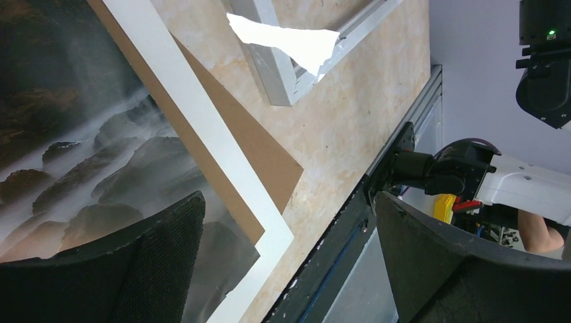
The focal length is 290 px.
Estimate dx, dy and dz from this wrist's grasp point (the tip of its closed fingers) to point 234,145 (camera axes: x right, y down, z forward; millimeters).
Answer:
(-48, -33, 100)

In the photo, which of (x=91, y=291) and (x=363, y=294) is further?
(x=363, y=294)

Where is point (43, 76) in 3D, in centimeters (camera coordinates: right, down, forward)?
(-12.6, -4.3, 14.6)

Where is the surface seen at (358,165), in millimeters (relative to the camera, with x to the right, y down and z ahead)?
(104, 6, 445)

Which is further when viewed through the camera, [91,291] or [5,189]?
[5,189]

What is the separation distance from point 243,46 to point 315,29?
10.3 centimetres

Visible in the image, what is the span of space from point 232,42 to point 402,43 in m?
0.368

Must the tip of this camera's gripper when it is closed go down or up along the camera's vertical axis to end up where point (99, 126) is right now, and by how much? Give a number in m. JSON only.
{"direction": "up", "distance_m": 0.040}

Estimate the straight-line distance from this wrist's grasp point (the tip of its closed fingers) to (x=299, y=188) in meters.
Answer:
0.189

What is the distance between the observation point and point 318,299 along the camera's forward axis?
407 mm

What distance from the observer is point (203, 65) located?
21.5 cm

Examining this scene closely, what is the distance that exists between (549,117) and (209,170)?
37.6 centimetres

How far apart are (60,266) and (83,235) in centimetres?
14.3

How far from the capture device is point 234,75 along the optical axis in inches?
9.44

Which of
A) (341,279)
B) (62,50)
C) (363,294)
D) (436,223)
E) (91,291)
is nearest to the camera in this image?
(91,291)

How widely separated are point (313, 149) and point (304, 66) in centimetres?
10.4

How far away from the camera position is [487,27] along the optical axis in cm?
58.0

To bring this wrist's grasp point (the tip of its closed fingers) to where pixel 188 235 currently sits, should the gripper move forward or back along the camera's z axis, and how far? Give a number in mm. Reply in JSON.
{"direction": "back", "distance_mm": 26}

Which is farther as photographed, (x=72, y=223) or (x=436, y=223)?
(x=72, y=223)

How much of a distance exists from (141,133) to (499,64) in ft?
2.337

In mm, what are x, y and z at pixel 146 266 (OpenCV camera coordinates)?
(-44, 32, 88)

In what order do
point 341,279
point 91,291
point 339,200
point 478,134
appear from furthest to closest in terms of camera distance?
point 478,134 → point 341,279 → point 339,200 → point 91,291

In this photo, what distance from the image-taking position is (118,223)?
187 mm

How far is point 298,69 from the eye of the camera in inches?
10.62

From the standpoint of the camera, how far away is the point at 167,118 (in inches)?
7.90

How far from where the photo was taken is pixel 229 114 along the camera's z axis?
0.792 feet

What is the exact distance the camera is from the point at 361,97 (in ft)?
1.361
